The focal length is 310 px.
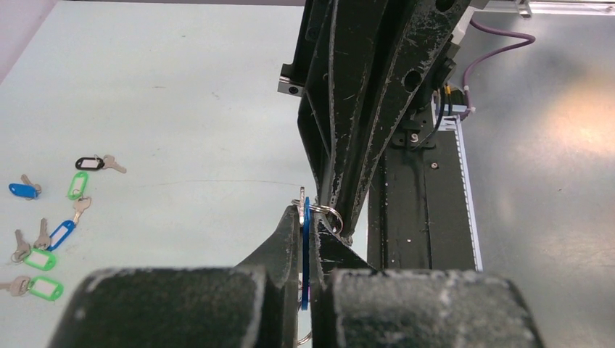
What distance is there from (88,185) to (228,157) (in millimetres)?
226

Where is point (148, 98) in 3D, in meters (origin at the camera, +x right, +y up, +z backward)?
(-0.297, 0.139, -0.571)

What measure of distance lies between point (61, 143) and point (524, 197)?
75.5 cm

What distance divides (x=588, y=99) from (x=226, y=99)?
0.637m

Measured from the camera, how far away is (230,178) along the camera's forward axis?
1.615 ft

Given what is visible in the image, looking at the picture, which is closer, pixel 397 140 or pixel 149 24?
pixel 397 140

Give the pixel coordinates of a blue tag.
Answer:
[305, 254]

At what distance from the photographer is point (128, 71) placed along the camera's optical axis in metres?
0.603

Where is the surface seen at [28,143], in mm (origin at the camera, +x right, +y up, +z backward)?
(-484, 54, -532)

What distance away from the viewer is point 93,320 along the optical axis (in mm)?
31

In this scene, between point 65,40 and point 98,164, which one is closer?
point 98,164

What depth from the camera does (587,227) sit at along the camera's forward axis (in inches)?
17.26

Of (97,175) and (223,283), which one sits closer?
(223,283)

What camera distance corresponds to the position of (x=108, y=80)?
59.4 cm

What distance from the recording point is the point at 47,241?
451 millimetres

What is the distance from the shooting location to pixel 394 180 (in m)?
0.480

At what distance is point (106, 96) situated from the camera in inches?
22.65

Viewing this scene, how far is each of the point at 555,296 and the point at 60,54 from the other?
0.947m
